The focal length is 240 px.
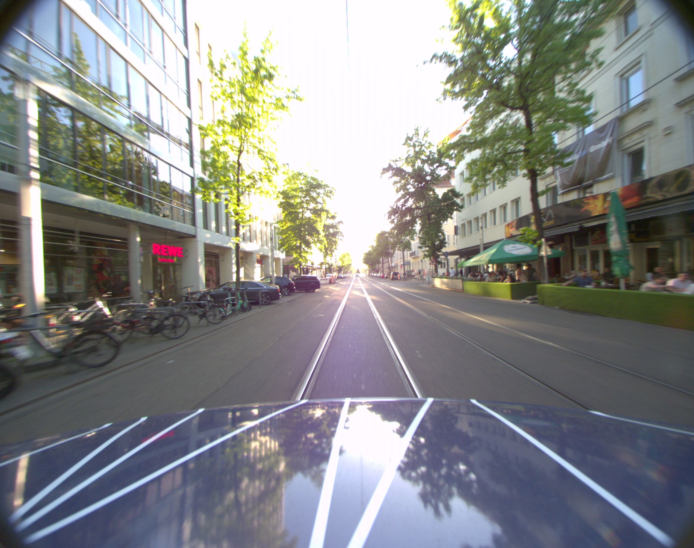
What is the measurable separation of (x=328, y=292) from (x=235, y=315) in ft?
41.8

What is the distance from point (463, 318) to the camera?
28.2 ft

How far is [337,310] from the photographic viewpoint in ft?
36.9

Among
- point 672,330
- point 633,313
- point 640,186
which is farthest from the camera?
point 640,186

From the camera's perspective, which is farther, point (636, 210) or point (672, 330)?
point (636, 210)

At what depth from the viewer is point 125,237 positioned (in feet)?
42.4

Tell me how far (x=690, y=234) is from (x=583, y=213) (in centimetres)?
330

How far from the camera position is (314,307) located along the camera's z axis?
12.8 meters

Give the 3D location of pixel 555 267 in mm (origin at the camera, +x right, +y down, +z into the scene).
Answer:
(14799, -622, 17386)

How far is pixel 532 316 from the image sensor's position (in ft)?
27.8

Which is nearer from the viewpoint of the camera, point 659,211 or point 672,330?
point 672,330

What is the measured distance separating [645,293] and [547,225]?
26.0 ft

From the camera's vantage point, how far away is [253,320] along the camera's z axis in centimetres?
1013

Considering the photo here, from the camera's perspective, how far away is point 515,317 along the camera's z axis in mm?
8229

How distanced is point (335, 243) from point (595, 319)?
1503 inches

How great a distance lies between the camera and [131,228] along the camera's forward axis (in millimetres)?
10948

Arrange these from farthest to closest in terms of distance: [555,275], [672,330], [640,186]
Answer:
[555,275]
[640,186]
[672,330]

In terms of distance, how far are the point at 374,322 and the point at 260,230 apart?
19673mm

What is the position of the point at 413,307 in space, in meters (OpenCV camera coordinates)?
(3.07, 1.45, 11.43)

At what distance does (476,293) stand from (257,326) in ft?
44.9

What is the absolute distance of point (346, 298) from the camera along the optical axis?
1691 centimetres

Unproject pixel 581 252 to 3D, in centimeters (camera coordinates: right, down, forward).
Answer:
(1415, -143, 1479)
